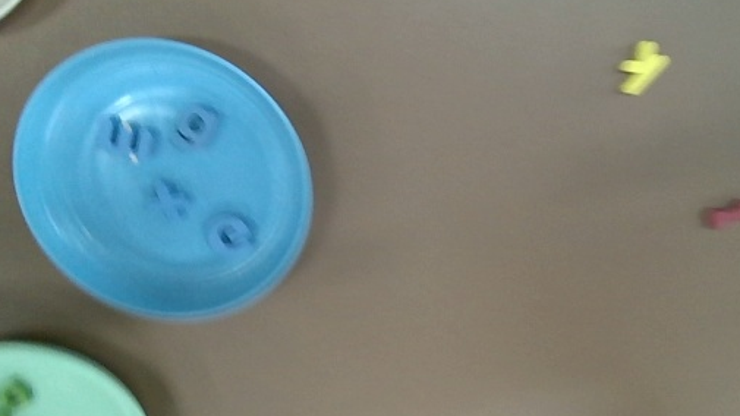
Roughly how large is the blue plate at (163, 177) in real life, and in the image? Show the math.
Real size ≈ 19.9 cm
Opposite edges: (15, 177), (309, 177)
Apparent size = 309 − 15 = 294 px
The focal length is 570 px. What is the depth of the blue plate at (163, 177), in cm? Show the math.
Distance from the camera = focal length × real size / apparent size = 570 × 19.9 / 294 = 38.6 cm
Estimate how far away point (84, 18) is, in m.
0.370
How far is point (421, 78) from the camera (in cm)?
39.8
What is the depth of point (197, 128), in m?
0.396
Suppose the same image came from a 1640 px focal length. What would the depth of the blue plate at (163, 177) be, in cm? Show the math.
Distance from the camera = focal length × real size / apparent size = 1640 × 19.9 / 294 = 111.0 cm
